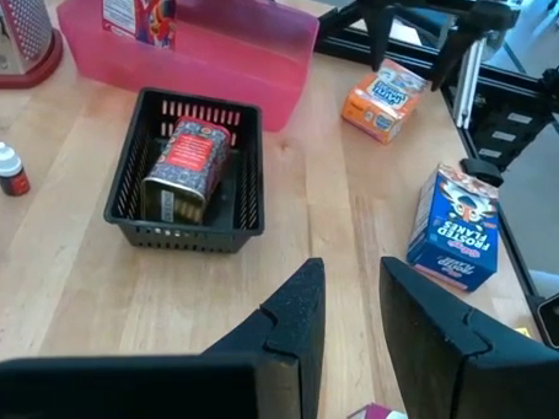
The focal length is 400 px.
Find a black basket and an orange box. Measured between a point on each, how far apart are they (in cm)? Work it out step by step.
Black basket: at (229, 210), depth: about 36.4 cm
Orange box: at (381, 101), depth: about 48.2 cm
Offset in the image plane: about 20.6 cm
Depth offset = 48.2 - 36.4 = 11.8 cm
Distance = sqrt(offset in the image plane^2 + depth offset^2) = sqrt(20.6^2 + 11.8^2) = 23.7 cm
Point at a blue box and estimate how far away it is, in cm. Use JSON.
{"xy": [452, 247], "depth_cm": 36.3}
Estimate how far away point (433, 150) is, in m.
0.523
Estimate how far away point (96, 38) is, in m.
0.383
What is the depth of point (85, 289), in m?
0.287
